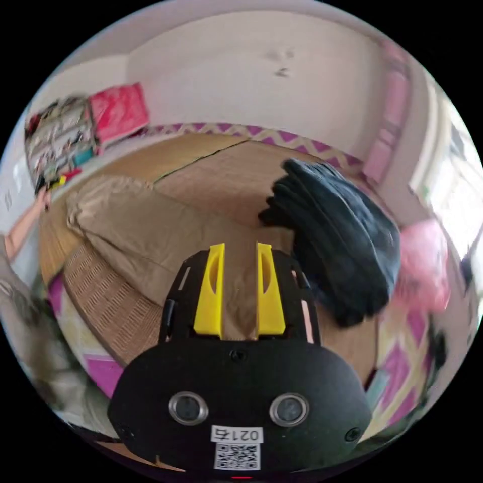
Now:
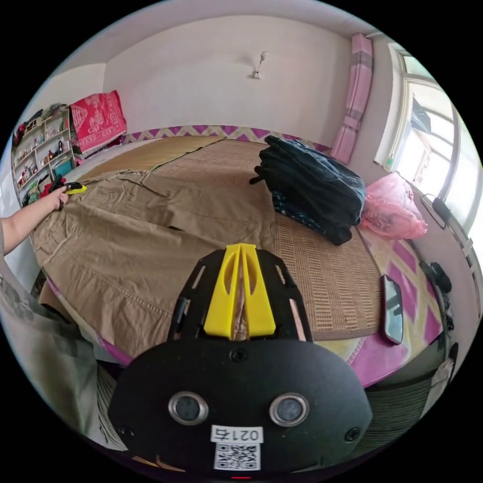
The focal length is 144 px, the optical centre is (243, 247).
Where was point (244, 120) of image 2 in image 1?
[270, 121]
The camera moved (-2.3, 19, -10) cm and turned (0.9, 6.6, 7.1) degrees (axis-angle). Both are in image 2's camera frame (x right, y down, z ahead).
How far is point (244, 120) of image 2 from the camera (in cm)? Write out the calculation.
In image 1: (270, 121)
Lens distortion: too large to triangulate
Estimated depth ≈ 182.8 cm
